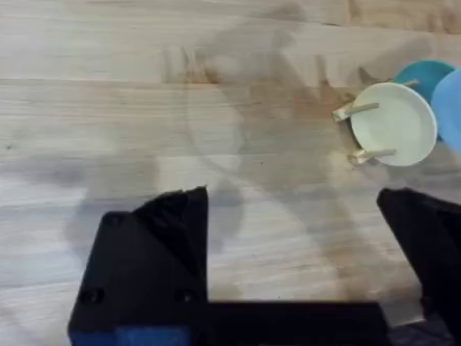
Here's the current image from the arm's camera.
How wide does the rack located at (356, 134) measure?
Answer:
11.3 cm.
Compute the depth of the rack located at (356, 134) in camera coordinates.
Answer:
53.9 cm.
